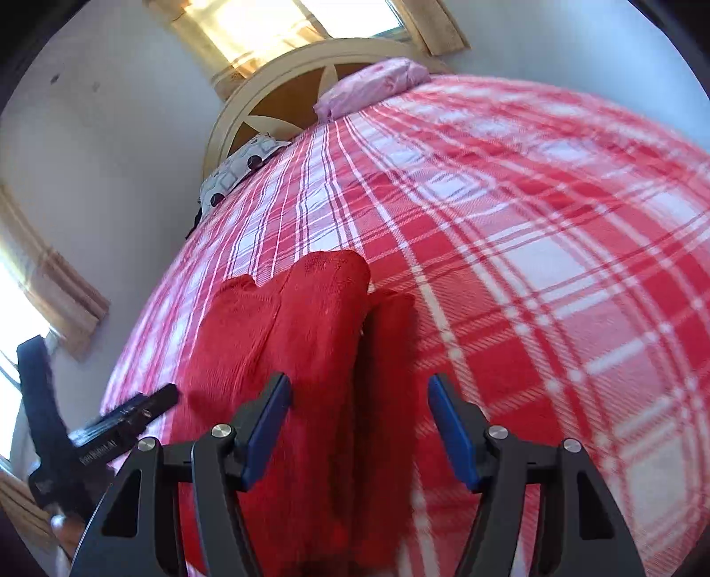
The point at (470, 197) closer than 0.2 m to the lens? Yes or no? no
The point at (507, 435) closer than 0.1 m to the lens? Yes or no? yes
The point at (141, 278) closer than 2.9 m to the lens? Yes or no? yes
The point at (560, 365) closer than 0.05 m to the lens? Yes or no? no
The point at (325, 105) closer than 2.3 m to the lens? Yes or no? yes
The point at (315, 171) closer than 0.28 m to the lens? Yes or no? no
